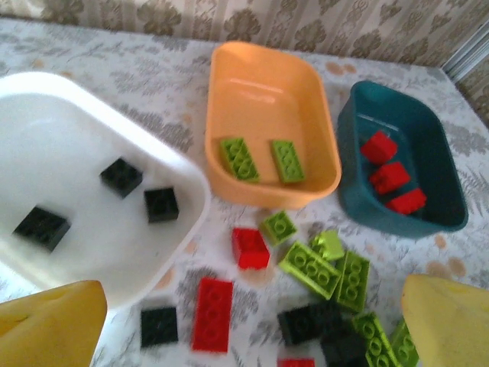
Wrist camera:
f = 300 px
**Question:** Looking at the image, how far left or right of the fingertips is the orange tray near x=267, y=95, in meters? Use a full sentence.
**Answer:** To line the gripper up with the orange tray near x=267, y=95, it needs to move 0.030 meters right.

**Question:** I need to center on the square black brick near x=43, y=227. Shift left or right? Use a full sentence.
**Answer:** To reach the square black brick near x=43, y=227, the hand has to go left.

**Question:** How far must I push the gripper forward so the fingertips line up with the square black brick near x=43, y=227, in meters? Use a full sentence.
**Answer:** In the pointing direction, the distance still to close between the jaws and the square black brick near x=43, y=227 is 0.153 meters.

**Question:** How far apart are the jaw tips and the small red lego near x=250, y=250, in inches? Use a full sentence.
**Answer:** The separation between the fingertips and the small red lego near x=250, y=250 measures 8.4 inches.

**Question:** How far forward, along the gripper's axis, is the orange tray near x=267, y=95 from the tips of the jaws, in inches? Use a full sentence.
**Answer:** Counting only the direction the gripper points, the orange tray near x=267, y=95 is ahead of the jaw tips by 16.6 inches.

